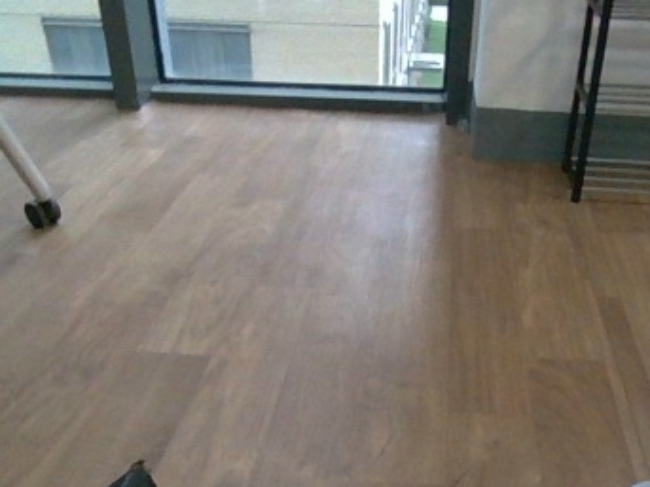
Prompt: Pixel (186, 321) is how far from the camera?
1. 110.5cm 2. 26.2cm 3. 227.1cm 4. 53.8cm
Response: 1

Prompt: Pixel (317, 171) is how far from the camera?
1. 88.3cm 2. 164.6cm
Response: 2

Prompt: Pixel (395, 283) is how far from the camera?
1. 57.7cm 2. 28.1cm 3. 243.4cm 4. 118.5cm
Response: 4

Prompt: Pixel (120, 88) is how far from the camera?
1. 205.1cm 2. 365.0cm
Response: 1

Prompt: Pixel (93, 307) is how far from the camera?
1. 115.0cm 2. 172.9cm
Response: 1

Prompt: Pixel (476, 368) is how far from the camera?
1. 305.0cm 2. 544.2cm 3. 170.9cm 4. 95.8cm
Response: 4

